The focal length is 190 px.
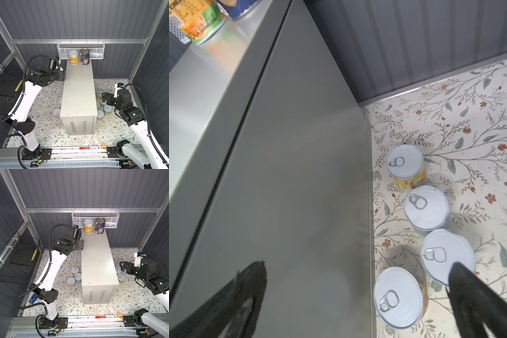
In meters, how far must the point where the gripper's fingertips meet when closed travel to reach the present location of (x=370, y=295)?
0.306

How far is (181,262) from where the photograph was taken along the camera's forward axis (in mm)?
117

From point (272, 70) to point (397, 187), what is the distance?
32.7 centimetres

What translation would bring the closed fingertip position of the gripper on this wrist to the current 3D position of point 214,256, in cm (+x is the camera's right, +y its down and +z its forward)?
(-8.7, 0.4, 3.7)

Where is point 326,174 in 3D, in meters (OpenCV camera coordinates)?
(-0.015, 0.007, 0.276)

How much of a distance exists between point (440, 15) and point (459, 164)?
0.323 metres

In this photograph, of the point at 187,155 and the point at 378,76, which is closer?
the point at 187,155

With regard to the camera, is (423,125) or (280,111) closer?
(280,111)

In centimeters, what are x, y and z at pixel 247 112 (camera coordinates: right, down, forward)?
(-7.8, -4.6, 17.4)

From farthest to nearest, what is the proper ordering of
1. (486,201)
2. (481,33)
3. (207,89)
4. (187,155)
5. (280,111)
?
1. (481,33)
2. (486,201)
3. (280,111)
4. (207,89)
5. (187,155)

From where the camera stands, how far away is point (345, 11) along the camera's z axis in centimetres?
42.9

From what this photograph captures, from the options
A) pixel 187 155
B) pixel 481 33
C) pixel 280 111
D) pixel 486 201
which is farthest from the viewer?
pixel 481 33

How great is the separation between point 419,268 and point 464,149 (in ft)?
0.814

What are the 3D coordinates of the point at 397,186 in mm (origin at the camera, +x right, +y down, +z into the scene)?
(137, 37, 424)

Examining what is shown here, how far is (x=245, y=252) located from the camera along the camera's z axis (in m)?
0.150

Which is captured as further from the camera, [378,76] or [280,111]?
[378,76]

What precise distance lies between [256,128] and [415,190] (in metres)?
0.278

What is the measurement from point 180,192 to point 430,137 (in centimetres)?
45.1

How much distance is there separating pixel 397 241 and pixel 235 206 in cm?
31.7

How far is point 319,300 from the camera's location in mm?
218

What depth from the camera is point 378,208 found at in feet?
1.405

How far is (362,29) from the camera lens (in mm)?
454

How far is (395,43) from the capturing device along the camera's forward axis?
0.469m

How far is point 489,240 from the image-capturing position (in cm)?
29.8

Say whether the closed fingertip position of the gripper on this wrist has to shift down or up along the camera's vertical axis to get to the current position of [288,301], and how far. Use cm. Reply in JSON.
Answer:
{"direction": "down", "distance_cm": 6.3}

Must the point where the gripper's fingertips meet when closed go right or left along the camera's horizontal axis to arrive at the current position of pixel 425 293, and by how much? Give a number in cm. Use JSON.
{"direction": "right", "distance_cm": 13.8}

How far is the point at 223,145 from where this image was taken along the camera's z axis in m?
0.150
